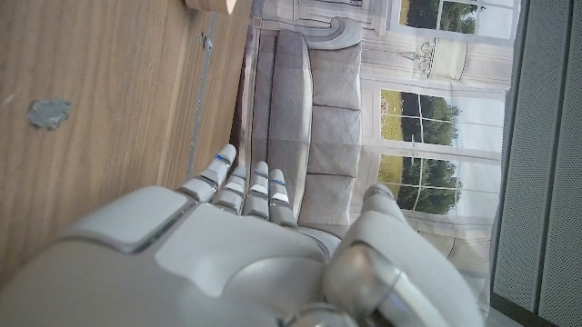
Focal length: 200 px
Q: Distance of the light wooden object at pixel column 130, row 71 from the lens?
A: 17 centimetres
